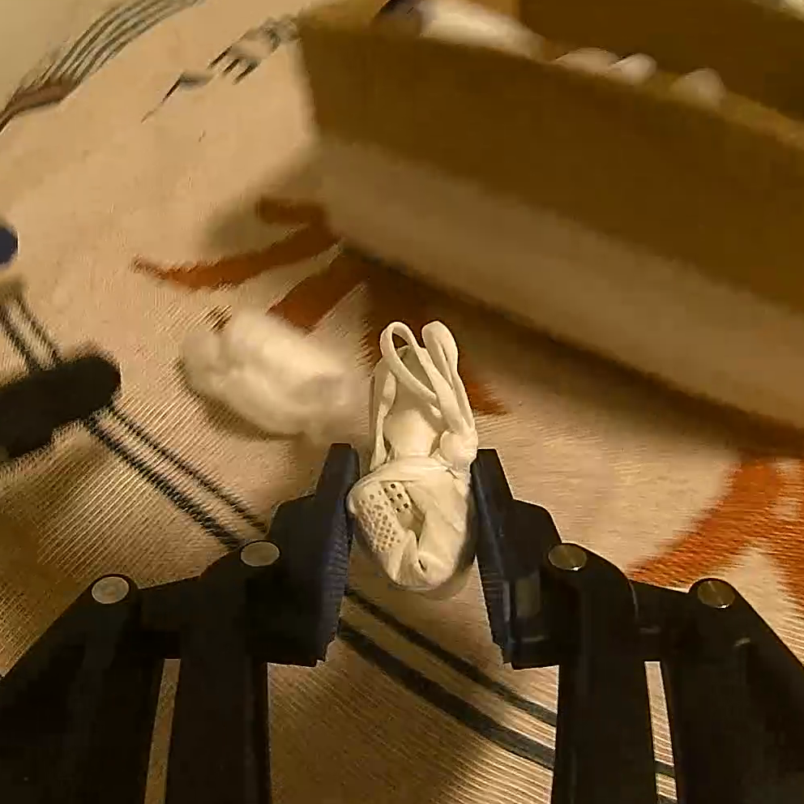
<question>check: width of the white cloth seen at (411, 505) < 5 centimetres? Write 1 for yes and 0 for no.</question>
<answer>1</answer>
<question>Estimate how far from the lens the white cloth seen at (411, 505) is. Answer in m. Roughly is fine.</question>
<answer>The depth is 0.10 metres.</answer>
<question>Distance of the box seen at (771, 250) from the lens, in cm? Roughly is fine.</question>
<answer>Roughly 10 centimetres.</answer>
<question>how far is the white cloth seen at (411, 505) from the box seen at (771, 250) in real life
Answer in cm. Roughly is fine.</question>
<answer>About 10 centimetres apart.</answer>
